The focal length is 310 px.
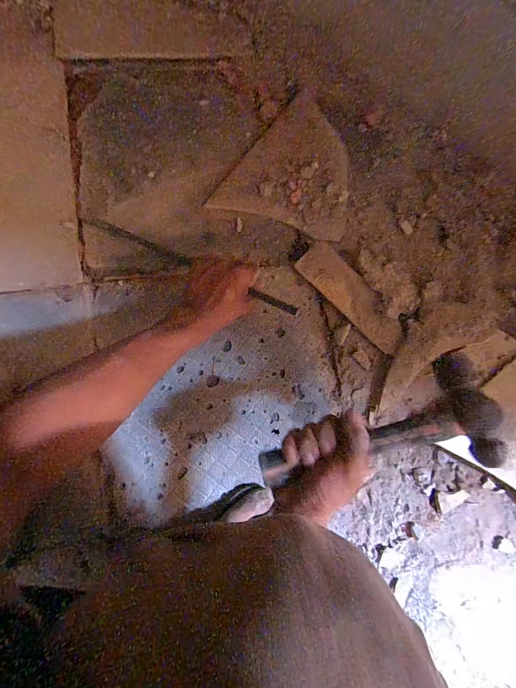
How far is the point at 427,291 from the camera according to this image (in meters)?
0.53

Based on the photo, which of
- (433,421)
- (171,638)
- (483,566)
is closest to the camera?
(433,421)

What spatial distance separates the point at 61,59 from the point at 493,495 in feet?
3.44

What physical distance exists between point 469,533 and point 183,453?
49.2 centimetres

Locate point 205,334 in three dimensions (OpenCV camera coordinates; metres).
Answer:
(-0.089, -0.016, 0.521)

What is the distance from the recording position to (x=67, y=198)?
0.51 meters

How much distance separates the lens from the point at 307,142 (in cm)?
54.6

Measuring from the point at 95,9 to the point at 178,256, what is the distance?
0.47 meters

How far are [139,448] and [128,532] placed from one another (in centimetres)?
12.0

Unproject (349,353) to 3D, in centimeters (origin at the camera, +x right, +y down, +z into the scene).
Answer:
(15.8, 1.6, 53.7)

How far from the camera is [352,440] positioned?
31.2 centimetres

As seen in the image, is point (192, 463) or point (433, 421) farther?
point (192, 463)

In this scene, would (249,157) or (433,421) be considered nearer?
(433,421)

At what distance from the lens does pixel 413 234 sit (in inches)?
21.95

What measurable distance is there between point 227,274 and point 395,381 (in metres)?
0.34

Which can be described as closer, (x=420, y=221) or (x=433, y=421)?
(x=433, y=421)

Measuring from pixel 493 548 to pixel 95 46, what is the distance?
43.11 inches

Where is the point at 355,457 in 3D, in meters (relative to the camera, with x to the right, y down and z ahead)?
(0.096, 0.112, 0.308)

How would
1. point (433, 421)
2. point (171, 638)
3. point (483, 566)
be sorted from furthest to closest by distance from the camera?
1. point (483, 566)
2. point (171, 638)
3. point (433, 421)

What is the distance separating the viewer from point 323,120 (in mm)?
563

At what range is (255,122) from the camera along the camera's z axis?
548 millimetres

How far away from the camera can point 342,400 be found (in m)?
0.53

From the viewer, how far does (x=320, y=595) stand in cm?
49.0
